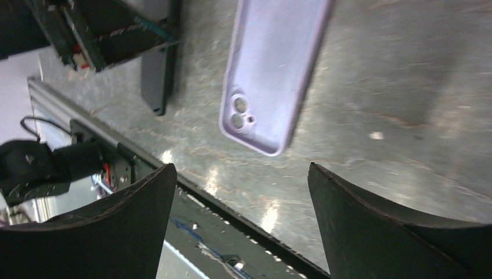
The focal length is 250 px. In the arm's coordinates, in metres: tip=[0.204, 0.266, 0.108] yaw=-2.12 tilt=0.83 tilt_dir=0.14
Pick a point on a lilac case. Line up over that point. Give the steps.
Lilac case: pixel (279, 27)
Going straight down, the gripper lands at: (304, 134)
Error right in the picture: about -0.025 m
Error up in the picture: about 0.091 m
Picture right, in the arm's axes = (cos(yaw), sin(yaw)) = (cos(-2.12), sin(-2.12)) = (-0.522, -0.853)
Picture up, in the arm's axes = (-sin(yaw), cos(yaw)) = (0.853, -0.522)
Move = error right * picture right + error up * picture up = -0.025 * (-0.522, -0.853) + 0.091 * (0.853, -0.522) = (0.091, -0.026) m
New position = tip + move = (0.204, 0.266) + (0.091, -0.026) = (0.295, 0.240) m
Distance to move = sqrt(0.091^2 + (-0.026)^2) = 0.095 m
Lined up before moving (within 0.02 m)? 0.095 >= 0.02, so no
